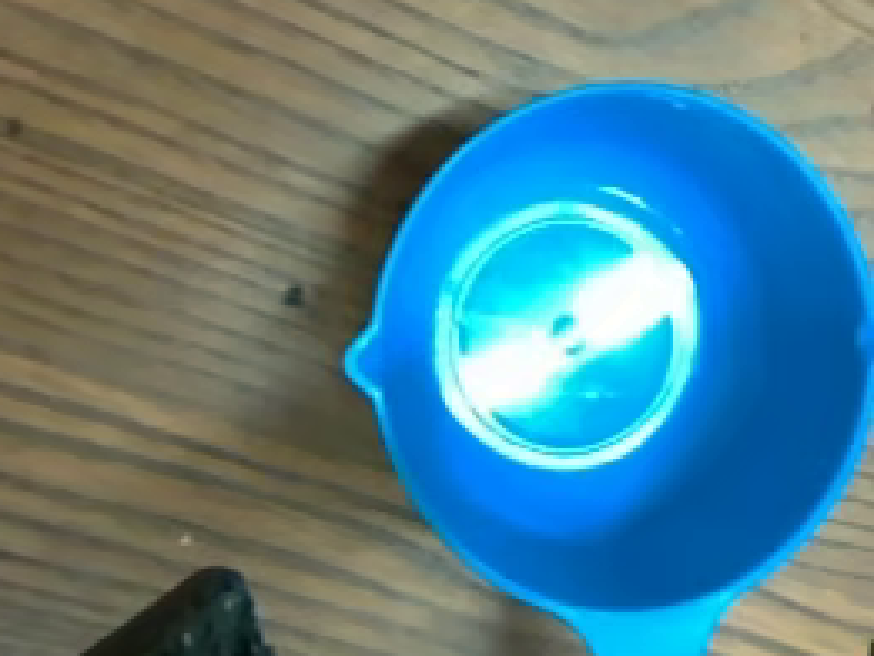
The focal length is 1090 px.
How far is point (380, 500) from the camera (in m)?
0.21
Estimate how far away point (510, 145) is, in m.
0.18
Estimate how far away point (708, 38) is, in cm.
23.4
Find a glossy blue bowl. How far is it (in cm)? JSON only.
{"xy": [621, 356], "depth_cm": 21.2}
